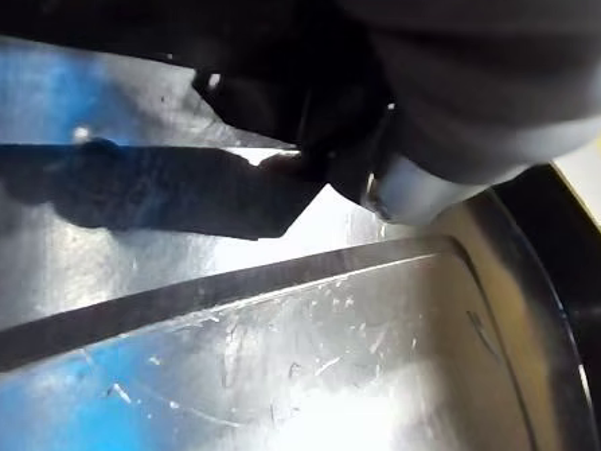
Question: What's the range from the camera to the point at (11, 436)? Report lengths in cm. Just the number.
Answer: 8.7

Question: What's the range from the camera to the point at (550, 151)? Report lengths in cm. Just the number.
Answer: 6.5

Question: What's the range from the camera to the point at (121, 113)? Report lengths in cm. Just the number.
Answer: 10.1

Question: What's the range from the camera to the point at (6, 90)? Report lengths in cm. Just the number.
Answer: 9.2

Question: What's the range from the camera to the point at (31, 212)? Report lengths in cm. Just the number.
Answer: 9.3

